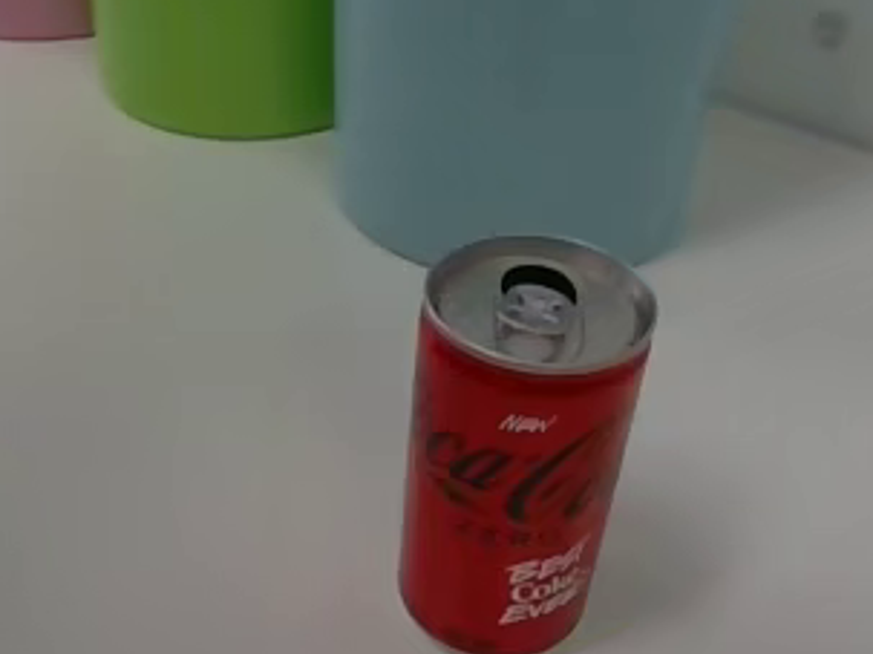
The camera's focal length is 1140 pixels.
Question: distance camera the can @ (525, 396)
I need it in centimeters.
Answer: ~24.1 cm.

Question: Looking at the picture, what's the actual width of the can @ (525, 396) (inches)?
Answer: ~1.9 in.

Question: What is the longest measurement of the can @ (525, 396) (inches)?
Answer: ~4.3 in.

